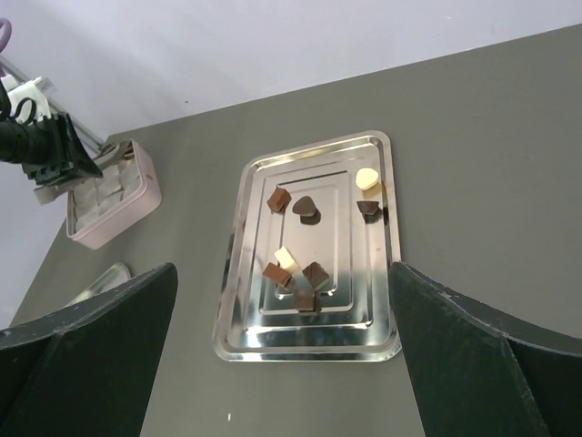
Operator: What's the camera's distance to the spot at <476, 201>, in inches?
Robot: 17.6
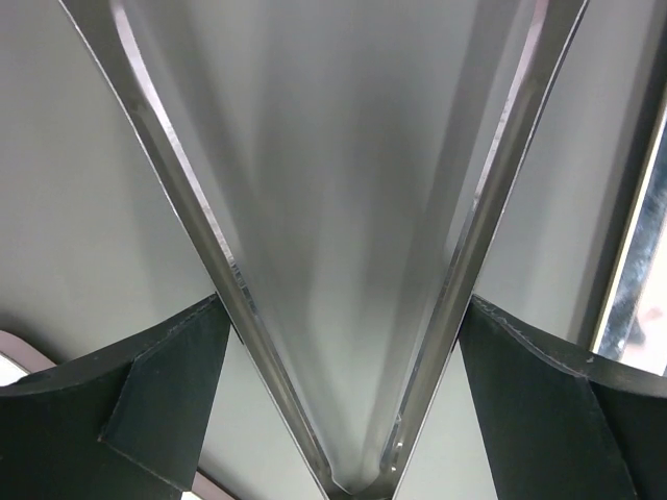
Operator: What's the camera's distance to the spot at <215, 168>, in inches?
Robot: 5.2
